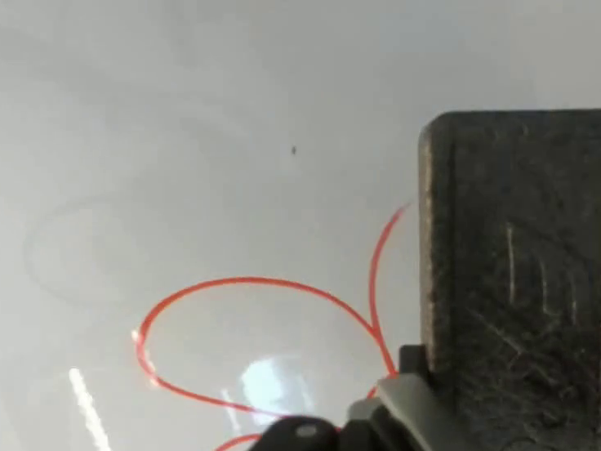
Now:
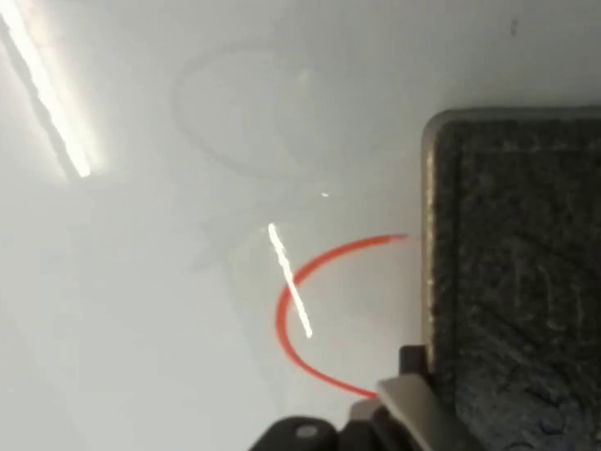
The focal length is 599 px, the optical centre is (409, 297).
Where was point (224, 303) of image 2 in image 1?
[98, 334]
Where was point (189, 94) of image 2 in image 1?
[83, 183]
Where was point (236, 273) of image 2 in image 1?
[109, 310]
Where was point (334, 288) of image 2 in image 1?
[185, 319]
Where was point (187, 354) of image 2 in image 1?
[63, 378]
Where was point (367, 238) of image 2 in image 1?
[210, 282]
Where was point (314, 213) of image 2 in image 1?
[171, 264]
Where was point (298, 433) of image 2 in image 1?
on the gripper
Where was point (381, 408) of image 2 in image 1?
on the gripper
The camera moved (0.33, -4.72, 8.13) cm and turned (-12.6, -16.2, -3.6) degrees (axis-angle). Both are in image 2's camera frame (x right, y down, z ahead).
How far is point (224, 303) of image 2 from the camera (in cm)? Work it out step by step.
In image 1: (98, 334)
Lens distortion: small
Corrected for the turn = (98, 334) rotated by (12.6, 16.2, 3.6) degrees = (290, 190)
Parallax in y = 190 - 303 = -113 px
Pixels from centre = 190 - 297 = -107 px
Depth = (focal length * move down - pixels from centre * move ahead) / parallax = (599 * (-4.72) - (-107) * 8.13) / (-113) = (-2827.28 - (-869.91)) / (-113) = -1957.37 / (-113) = 17.3 cm
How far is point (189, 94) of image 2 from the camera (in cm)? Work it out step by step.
In image 1: (83, 183)
Lens distortion: small
Corrected for the turn = (83, 183) rotated by (12.6, 16.2, 3.6) degrees = (275, 43)
Parallax in x = 275 - 189 = 86 px
Pixels from centre = 275 - 409 = -134 px
Depth = (focal length * move right - pixels from centre * move ahead) / parallax = (599 * 0.33 - (-134) * 8.13) / 86 = (197.67 - (-1089.42)) / 86 = 1287.09 / 86 = 15.0 cm
